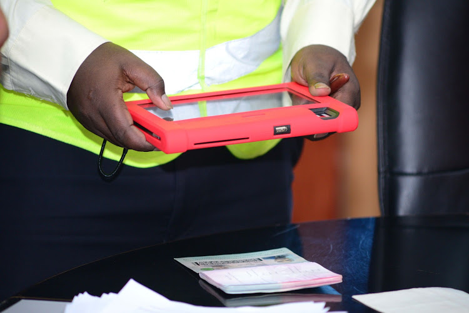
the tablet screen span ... 17.5 cm
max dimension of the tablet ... 21.0 cm
